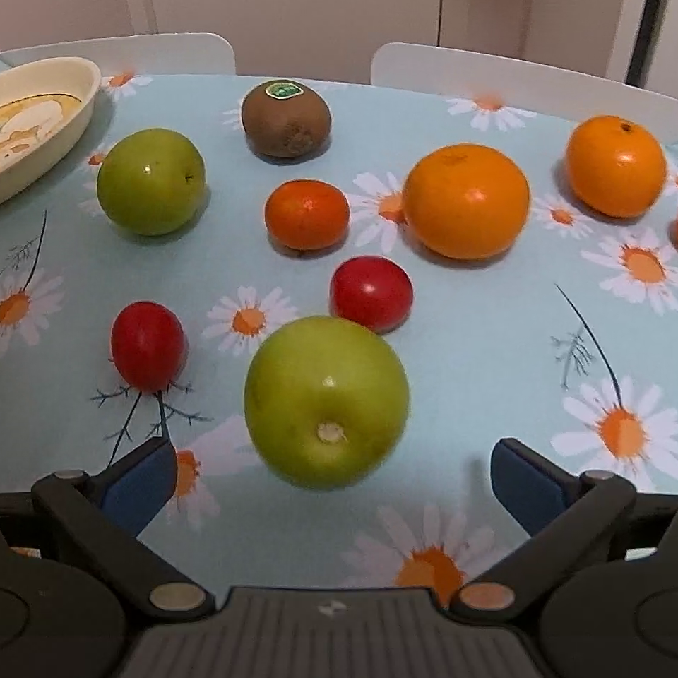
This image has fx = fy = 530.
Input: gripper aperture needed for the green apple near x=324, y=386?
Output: 5.0 centimetres, roughly.
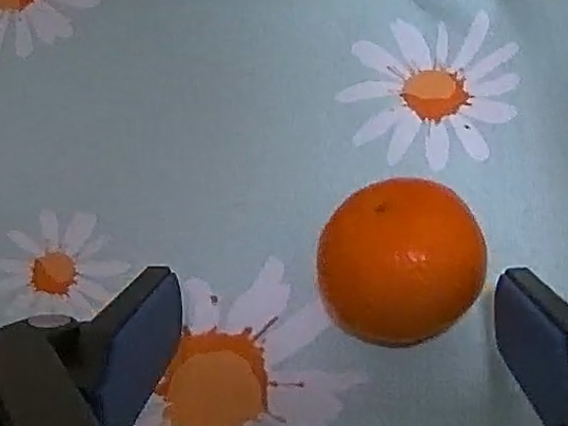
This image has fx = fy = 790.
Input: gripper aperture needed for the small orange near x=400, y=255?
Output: 3.6 centimetres, roughly.
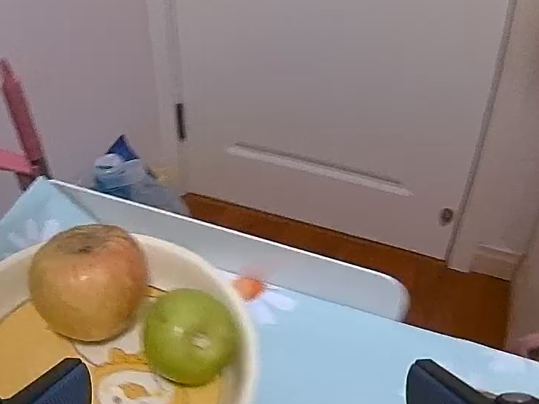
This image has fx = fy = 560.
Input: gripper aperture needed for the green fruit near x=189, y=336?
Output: 5.1 centimetres, roughly.
